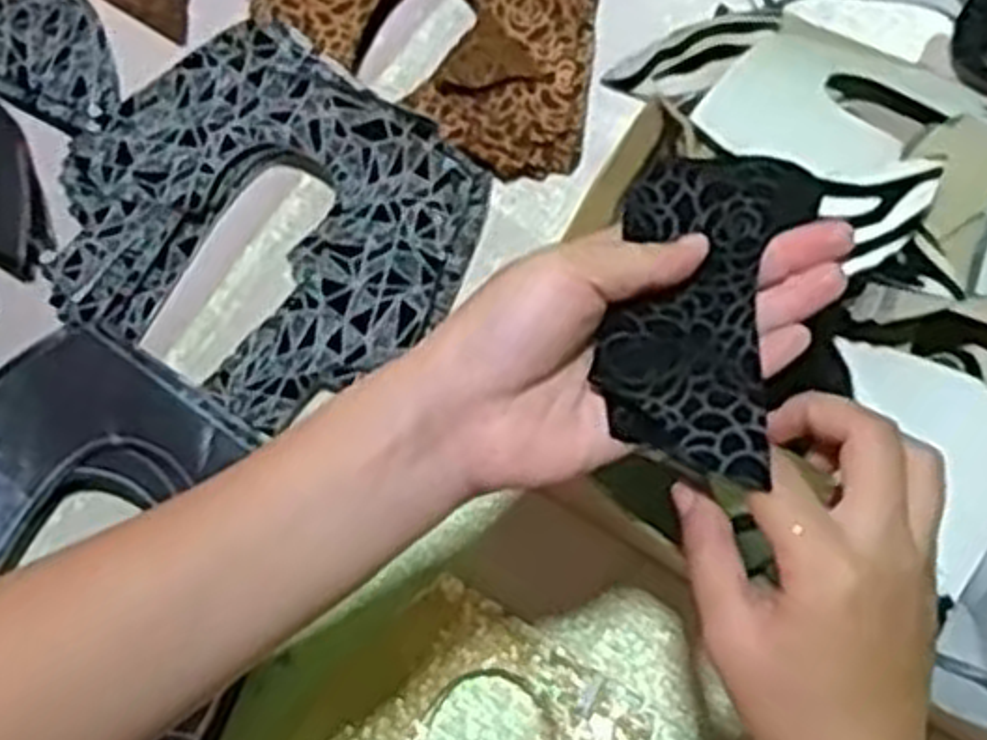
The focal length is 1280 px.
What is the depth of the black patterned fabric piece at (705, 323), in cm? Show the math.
Endpoints: (730, 156), (675, 467)
Real size: about 10.3 cm
Size in pixels = sqrt((730 - 675)^2 + (467 - 156)^2) = 316 px
Distance = focal length * real size / size in pixels = 1280 * 10.3 / 316 = 41.7 cm
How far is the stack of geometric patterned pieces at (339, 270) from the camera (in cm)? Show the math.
Endpoints: (82, 134), (413, 344)
Real size: about 19.6 cm
Size in pixels = sqrt((413 - 82)^2 + (344 - 134)^2) = 392 px
Distance = focal length * real size / size in pixels = 1280 * 19.6 / 392 = 64.0 cm
